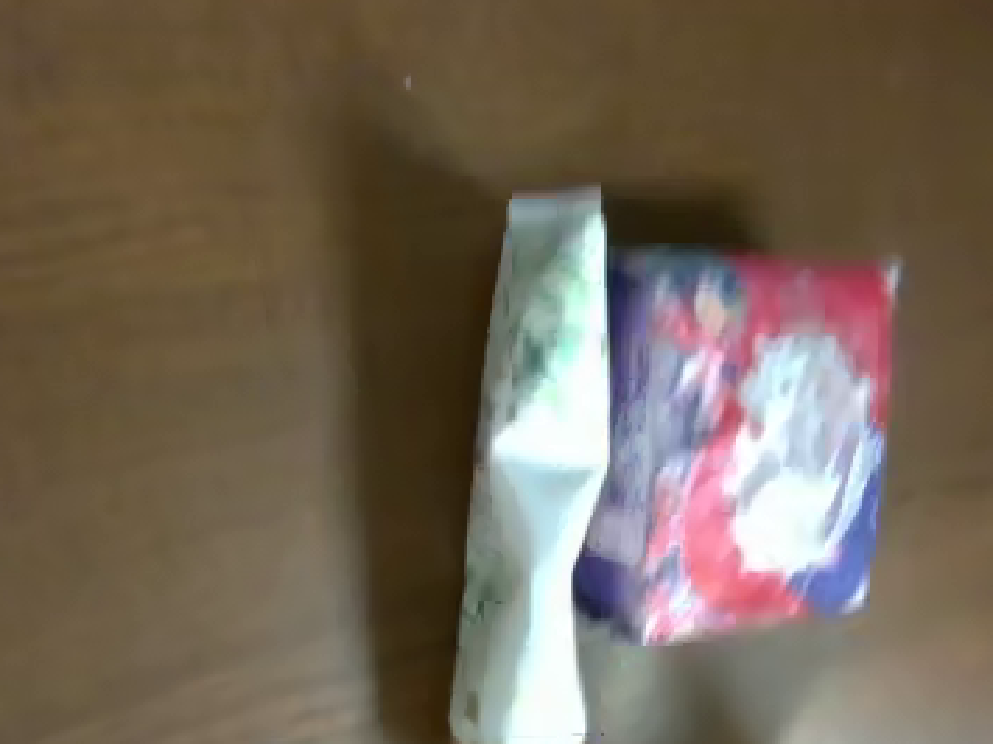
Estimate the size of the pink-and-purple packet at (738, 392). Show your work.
True size ≈ 12.8 cm
Endpoints: (719, 630), (749, 260)
Apparent size = sqrt((749 - 719)^2 + (630 - 260)^2) = 371 px
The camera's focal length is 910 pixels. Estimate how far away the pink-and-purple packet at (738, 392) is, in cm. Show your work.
Distance = focal length * true size / apparent size = 910 * 12.8 / 371 = 31.4 cm
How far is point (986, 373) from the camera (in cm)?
44.7
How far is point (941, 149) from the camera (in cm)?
41.2
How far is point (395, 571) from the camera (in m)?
0.323
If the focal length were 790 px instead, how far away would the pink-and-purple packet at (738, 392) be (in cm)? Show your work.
Distance = focal length * true size / apparent size = 790 * 12.8 / 371 = 27.3 cm
